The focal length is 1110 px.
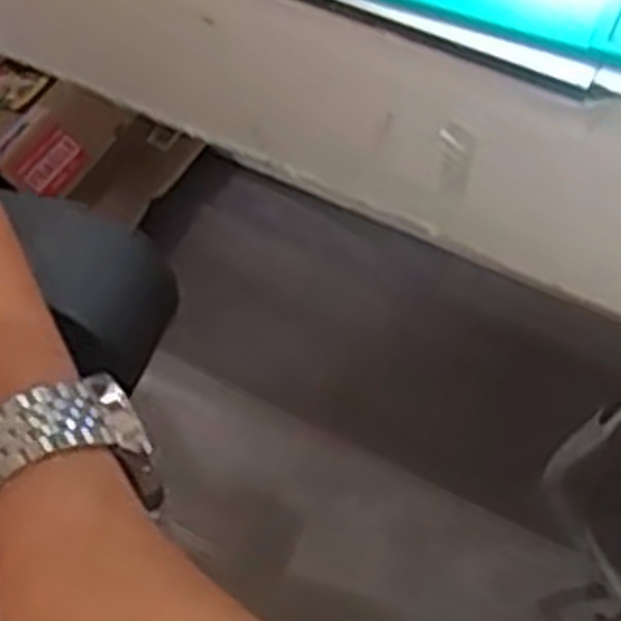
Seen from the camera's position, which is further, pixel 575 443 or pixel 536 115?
pixel 575 443

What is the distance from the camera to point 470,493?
1103 mm

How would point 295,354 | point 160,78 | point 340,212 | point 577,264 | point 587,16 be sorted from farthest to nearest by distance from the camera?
point 340,212, point 295,354, point 160,78, point 577,264, point 587,16

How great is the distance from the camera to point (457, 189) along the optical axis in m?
0.445

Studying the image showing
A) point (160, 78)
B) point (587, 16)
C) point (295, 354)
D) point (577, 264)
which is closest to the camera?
point (587, 16)

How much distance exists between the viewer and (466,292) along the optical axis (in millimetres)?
1248

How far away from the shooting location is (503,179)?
42.6cm

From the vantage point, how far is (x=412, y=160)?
447mm

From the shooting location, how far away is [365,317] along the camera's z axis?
122.5cm

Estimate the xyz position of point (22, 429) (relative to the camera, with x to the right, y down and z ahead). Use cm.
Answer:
(-8.1, 3.3, 32.4)

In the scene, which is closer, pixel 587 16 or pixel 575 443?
pixel 587 16

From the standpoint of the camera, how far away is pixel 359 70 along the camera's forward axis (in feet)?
1.385

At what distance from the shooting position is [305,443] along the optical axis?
1138 mm

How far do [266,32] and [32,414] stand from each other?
186 millimetres

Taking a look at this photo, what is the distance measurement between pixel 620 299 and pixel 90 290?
0.695 ft

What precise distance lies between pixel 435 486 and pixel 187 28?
0.739 m

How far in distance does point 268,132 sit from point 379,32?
0.324 ft

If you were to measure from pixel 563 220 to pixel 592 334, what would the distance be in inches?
30.57

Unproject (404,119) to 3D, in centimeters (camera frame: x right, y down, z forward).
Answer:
(3.7, -7.5, 43.1)

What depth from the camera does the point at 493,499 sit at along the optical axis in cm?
108.7

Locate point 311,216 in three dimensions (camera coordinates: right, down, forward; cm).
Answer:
(0.2, -11.3, 132.3)

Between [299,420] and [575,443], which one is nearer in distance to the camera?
[575,443]
